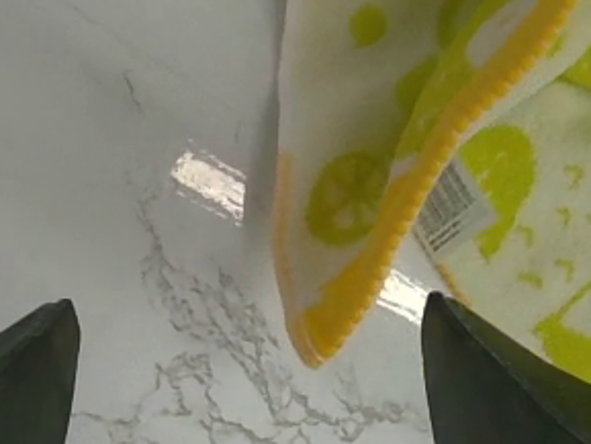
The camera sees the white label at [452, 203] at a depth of 280 millimetres.
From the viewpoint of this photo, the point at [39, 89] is 234 millimetres away.
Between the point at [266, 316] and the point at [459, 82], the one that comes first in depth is the point at [459, 82].
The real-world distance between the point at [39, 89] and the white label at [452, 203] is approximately 142 millimetres.
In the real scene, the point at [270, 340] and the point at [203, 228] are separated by 42 millimetres, point to point.
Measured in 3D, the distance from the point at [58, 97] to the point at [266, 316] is 94 millimetres.
